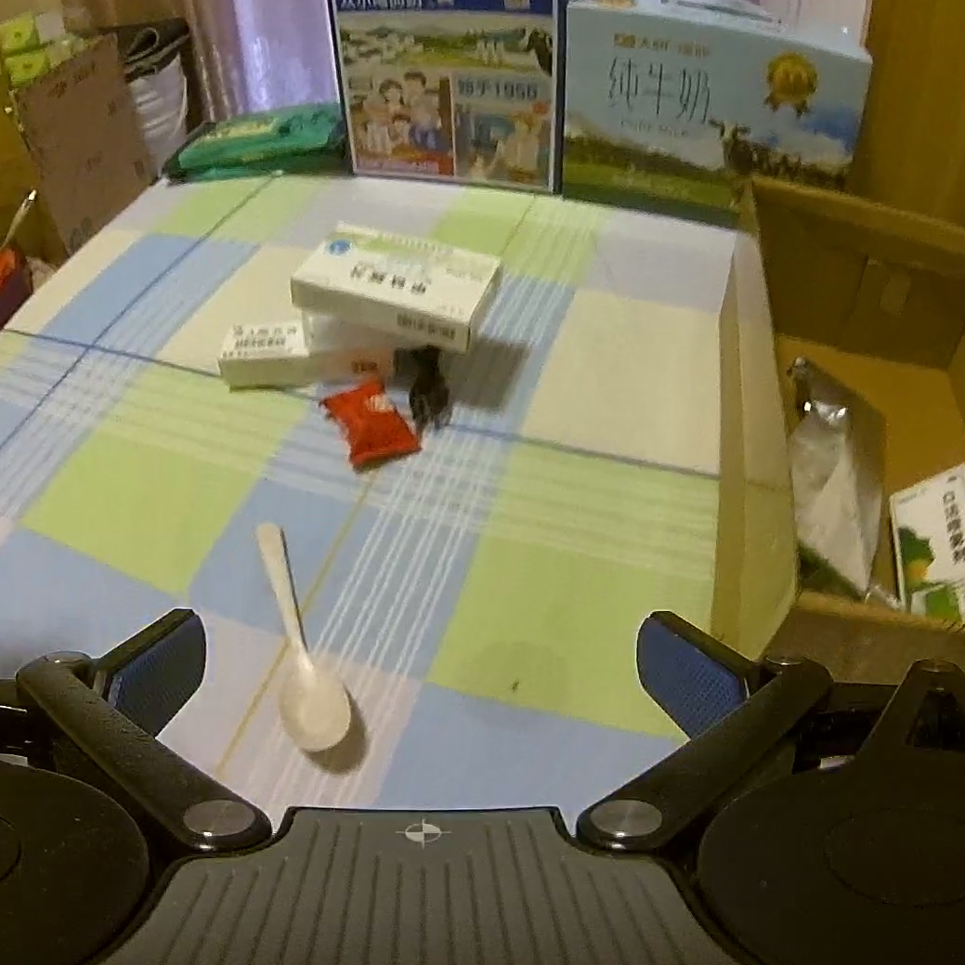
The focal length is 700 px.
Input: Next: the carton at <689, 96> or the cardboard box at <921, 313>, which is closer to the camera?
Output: The cardboard box
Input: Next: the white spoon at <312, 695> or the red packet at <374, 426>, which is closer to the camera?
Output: The white spoon
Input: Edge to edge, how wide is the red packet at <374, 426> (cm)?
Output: 3.6 cm
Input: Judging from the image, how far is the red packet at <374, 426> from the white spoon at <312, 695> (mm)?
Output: 176 mm
